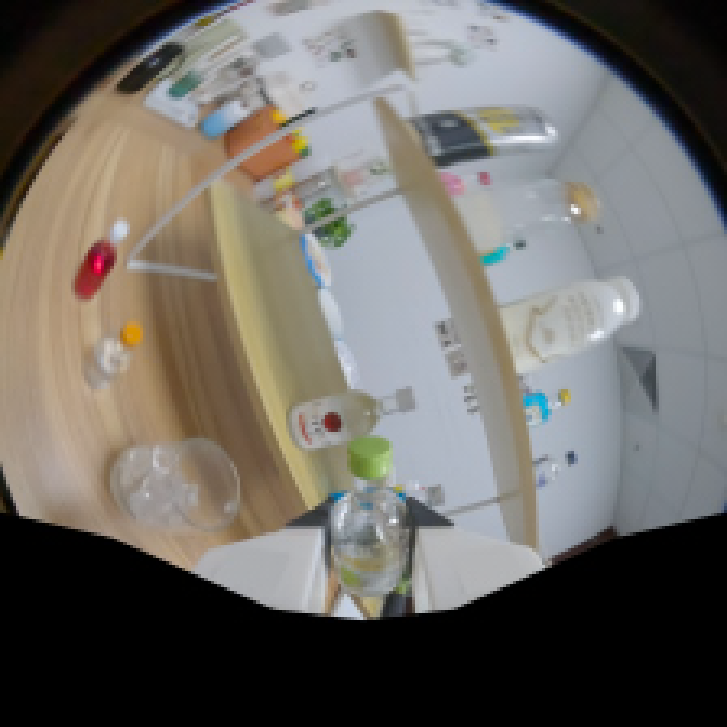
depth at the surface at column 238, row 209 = 23.2 cm
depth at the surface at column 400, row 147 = 17.0 cm
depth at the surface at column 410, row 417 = 204.0 cm
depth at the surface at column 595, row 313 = 14.9 cm
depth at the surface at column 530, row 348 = 16.5 cm
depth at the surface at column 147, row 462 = 13.7 cm
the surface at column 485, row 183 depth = 26.2 cm
